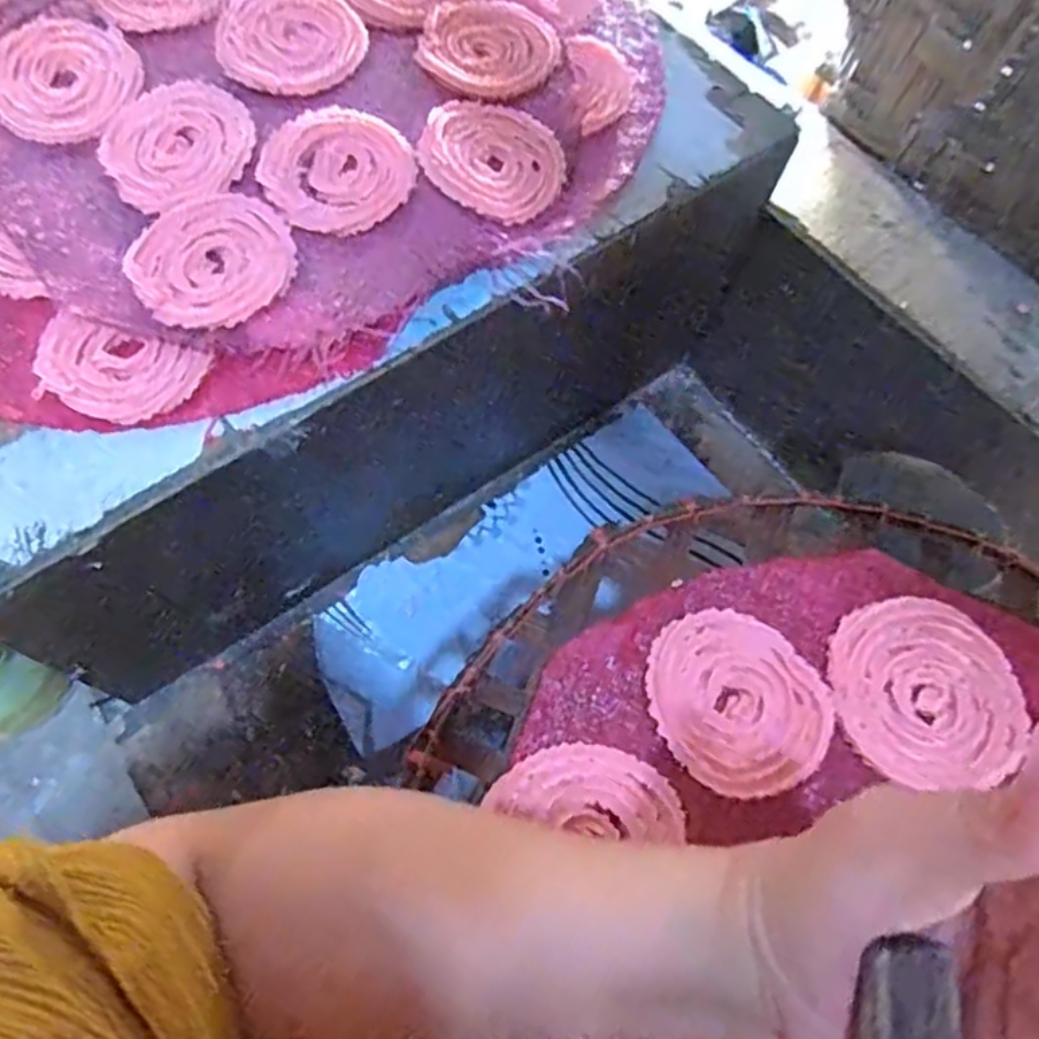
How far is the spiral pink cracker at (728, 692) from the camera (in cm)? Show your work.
Edge pixels: (729, 608), (729, 798)
Physical size ≈ 8.5 cm
Size in pixels = 798 − 608 = 190 px
Focal length ≈ 770 px
Depth = focal length × physical size / size in pixels = 770 × 8.5 / 190 = 34.4 cm
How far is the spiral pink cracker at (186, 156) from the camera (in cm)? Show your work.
Edge pixels: (100, 164), (249, 112)
Physical size ≈ 8.7 cm
Size in pixels = √((249 − 100)² + (164 − 112)²) = 158 px
Depth = focal length × physical size / size in pixels = 770 × 8.7 / 158 = 42.4 cm
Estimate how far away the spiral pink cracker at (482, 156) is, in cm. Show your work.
Edge pixels: (418, 160), (566, 160)
Physical size ≈ 8.4 cm
Size in pixels = 566 − 418 = 148 px
Depth = focal length × physical size / size in pixels = 770 × 8.4 / 148 = 43.7 cm
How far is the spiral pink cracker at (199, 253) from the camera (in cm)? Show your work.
Edge pixels: (122, 263), (298, 263)
Physical size ≈ 9.2 cm
Size in pixels = 298 − 122 = 176 px
Depth = focal length × physical size / size in pixels = 770 × 9.2 / 176 = 40.2 cm
